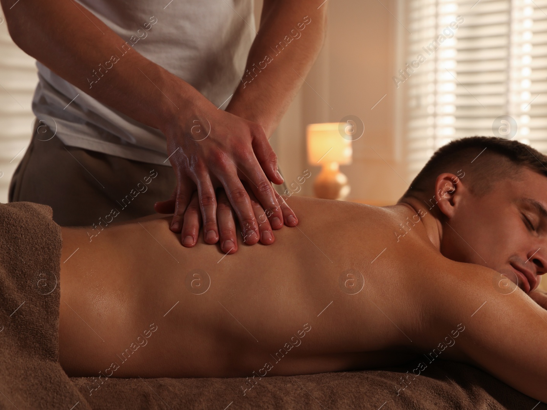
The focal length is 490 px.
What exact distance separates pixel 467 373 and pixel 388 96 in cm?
283

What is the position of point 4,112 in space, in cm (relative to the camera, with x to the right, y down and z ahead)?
(-147, -51, 268)

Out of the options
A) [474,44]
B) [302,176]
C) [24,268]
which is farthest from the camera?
[302,176]

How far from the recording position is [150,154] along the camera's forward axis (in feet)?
4.26

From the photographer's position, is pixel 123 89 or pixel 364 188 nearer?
pixel 123 89

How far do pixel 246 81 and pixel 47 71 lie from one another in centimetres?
56

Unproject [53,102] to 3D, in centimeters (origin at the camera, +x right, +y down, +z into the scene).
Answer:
(-58, -27, 130)

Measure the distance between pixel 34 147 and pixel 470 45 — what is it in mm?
2766

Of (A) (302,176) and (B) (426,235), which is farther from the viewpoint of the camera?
(A) (302,176)

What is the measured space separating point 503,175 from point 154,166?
0.87 metres

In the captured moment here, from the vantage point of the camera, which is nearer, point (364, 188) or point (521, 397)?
point (521, 397)

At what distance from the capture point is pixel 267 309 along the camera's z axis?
0.86m

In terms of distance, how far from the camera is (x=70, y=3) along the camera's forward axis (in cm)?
108

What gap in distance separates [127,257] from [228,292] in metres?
0.19

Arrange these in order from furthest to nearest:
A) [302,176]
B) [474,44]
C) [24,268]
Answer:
[302,176] → [474,44] → [24,268]

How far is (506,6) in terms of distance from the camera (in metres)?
2.96

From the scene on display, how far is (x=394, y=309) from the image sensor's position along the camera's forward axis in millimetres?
878

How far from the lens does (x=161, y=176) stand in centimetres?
133

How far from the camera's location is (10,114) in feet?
8.91

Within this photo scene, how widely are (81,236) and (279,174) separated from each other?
1.35 feet

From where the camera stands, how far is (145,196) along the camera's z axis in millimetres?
1318

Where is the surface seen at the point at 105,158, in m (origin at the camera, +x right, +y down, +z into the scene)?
(-0.44, -0.12, 1.29)

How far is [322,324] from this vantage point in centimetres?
87
